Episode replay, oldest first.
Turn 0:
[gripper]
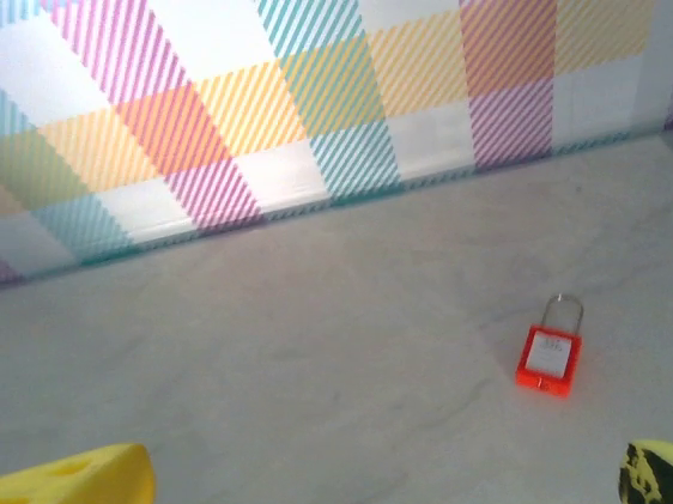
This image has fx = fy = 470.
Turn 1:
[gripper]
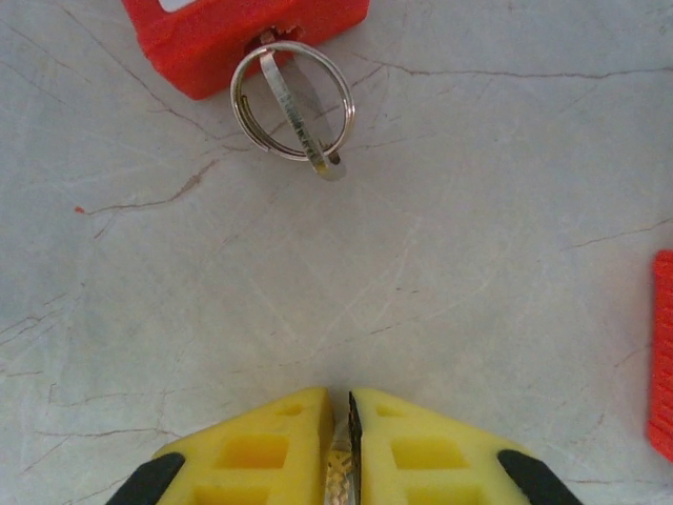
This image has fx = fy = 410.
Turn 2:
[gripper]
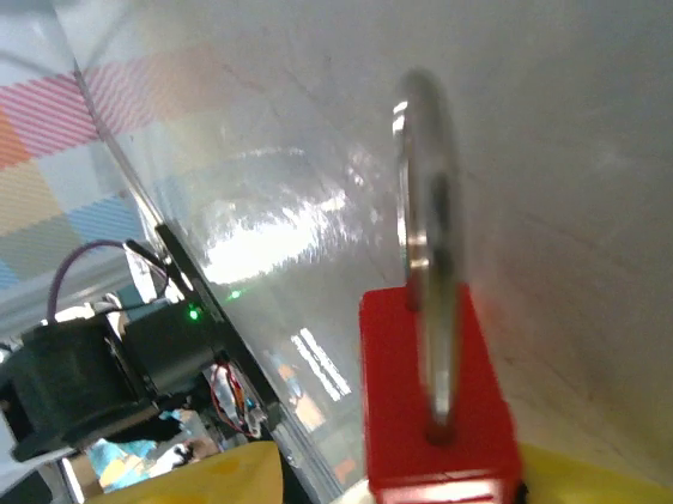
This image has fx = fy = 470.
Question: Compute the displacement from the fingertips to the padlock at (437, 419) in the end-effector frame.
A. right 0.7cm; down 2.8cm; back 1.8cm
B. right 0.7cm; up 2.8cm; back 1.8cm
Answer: B.

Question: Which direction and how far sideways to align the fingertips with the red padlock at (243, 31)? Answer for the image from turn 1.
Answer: left 1.5cm

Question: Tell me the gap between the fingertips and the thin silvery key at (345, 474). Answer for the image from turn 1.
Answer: 1.5cm

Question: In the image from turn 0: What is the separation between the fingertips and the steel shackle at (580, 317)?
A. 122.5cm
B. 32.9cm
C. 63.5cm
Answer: B.

